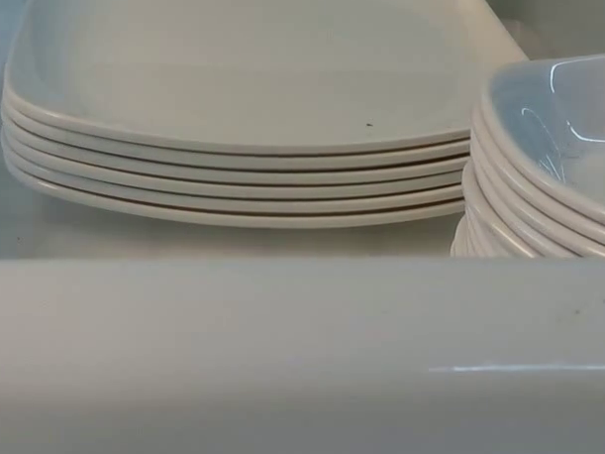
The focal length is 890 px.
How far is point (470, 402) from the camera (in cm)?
12.0
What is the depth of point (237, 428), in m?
0.12
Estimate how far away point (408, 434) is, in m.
0.12
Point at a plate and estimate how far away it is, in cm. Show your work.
Location: (206, 46)
Edges: (16, 36), (521, 53)
Apparent size = √((521 − 16)² + (53 − 36)²) = 505 px
Physical size ≈ 23.3 cm
Depth = focal length × physical size ÷ apparent size = 890 × 23.3 ÷ 505 = 41.1 cm
